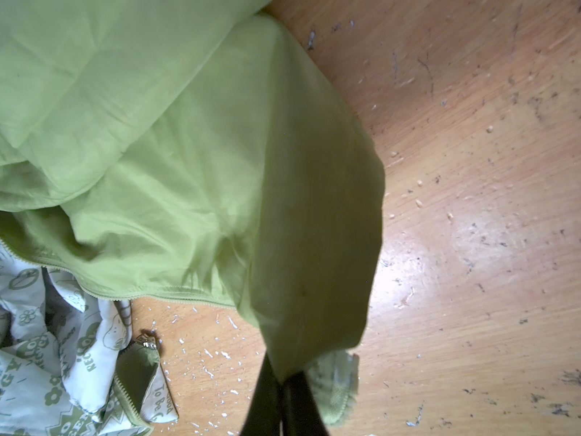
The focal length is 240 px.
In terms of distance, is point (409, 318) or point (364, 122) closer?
point (364, 122)

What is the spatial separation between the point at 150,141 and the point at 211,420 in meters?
0.329

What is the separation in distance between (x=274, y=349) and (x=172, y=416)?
1.184ft

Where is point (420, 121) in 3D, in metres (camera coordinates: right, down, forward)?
(0.073, -0.051, 0.140)

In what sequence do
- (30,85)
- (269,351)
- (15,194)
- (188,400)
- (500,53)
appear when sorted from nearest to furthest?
(269,351)
(500,53)
(30,85)
(15,194)
(188,400)

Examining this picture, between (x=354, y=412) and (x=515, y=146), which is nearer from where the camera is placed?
(x=515, y=146)

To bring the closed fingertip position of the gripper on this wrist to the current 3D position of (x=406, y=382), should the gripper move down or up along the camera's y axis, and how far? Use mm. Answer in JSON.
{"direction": "down", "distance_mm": 72}

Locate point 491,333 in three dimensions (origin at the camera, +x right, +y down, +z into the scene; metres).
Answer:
(0.130, 0.070, 0.165)

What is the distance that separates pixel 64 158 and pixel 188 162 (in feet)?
0.311

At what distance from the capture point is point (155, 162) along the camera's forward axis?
17.9 cm

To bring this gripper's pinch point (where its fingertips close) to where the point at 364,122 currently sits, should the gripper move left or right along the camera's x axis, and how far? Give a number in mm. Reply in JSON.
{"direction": "right", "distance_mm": 50}

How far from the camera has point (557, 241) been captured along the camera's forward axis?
13.8 cm

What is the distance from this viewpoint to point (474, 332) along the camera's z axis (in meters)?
0.168

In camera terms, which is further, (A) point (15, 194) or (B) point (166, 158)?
(A) point (15, 194)

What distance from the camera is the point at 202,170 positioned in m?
0.171

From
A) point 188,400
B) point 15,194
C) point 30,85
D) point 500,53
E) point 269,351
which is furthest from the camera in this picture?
point 188,400

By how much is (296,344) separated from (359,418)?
204 mm

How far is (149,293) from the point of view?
0.229 meters

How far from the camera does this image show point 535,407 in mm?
171

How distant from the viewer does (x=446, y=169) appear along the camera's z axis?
5.64 inches

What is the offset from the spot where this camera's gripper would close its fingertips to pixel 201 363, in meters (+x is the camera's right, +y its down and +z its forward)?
(-0.099, 0.109, 0.186)

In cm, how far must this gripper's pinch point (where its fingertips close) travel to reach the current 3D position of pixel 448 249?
12.5

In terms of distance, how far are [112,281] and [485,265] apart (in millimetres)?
299

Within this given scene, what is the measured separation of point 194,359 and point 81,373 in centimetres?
11.4

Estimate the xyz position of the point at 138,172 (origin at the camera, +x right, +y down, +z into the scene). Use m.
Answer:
(-0.118, -0.033, 0.182)

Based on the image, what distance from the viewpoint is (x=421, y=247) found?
0.161 meters

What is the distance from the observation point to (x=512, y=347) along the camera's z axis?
0.537ft
